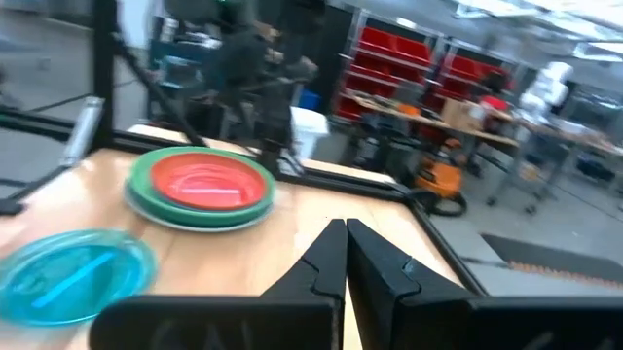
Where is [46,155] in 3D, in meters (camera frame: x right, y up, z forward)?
(-1.747, 0.139, 2.050)

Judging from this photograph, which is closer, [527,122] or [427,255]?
[427,255]

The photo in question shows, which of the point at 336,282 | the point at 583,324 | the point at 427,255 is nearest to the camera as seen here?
the point at 583,324

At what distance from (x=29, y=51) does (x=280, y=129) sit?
4582 mm

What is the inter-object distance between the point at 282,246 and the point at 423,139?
3.185 metres

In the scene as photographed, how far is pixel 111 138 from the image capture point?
0.659 m

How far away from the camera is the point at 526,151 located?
336.9 cm

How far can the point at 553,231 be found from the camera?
312.9 cm

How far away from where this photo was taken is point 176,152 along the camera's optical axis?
0.594 m

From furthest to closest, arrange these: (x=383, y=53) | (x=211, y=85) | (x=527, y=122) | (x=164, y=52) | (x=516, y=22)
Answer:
1. (x=516, y=22)
2. (x=383, y=53)
3. (x=527, y=122)
4. (x=164, y=52)
5. (x=211, y=85)

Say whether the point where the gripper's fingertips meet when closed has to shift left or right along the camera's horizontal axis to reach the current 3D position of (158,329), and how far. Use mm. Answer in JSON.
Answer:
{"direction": "left", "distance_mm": 28}

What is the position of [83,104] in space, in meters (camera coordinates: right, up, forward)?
(-2.070, 0.648, 2.821)

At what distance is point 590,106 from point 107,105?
533.1 centimetres

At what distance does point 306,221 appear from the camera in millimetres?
603

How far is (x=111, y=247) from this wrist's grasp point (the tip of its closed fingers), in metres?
0.412

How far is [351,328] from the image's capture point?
397 mm

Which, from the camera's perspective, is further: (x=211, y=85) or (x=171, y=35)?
(x=171, y=35)

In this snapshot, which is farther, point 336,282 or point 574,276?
point 574,276

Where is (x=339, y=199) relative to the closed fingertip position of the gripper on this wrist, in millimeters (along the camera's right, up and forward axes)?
(50, -35, 615)

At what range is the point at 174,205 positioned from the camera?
468 millimetres

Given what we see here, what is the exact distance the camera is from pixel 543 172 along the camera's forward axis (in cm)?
360.0

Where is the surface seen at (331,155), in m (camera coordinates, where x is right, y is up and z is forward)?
(0.191, 0.219, 3.265)

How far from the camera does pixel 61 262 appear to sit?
36.7 cm

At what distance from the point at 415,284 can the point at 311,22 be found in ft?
1.870

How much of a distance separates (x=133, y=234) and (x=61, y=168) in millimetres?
227

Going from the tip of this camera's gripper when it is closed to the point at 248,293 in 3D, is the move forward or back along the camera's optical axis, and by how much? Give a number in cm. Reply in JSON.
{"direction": "forward", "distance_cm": 29.5}

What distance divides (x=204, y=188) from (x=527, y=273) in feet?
8.318
